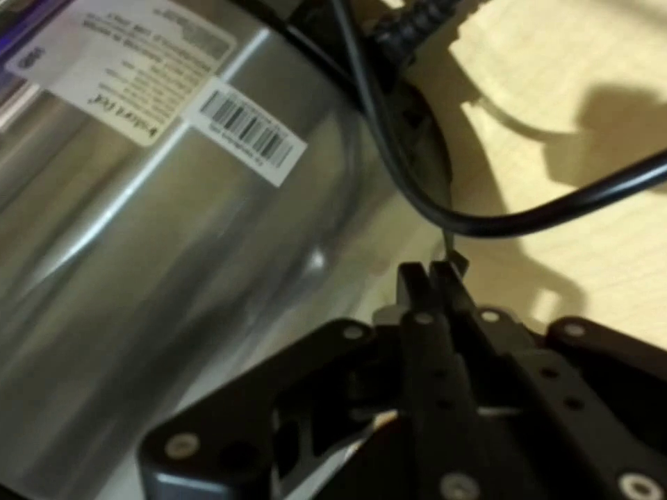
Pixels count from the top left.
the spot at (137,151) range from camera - 0.16 m
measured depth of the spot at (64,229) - 0.15 m
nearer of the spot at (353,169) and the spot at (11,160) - The spot at (11,160)
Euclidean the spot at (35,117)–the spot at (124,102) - 0.03 m
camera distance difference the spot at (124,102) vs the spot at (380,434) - 0.07 m
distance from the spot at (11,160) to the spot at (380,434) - 0.14 m
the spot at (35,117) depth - 0.16 m
